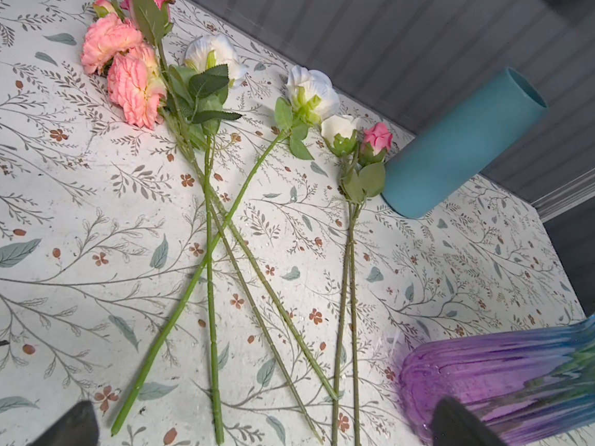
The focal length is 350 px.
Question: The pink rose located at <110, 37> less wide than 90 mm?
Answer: Yes.

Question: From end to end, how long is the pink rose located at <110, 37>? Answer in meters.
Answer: 0.062 m.

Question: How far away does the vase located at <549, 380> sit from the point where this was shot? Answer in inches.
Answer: 10.8 in.

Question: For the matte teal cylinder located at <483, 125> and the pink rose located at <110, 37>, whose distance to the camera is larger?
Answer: The matte teal cylinder.

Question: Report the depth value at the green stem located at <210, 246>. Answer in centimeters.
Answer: 33.5 cm.

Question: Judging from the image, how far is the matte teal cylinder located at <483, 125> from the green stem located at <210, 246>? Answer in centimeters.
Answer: 36.4 cm.

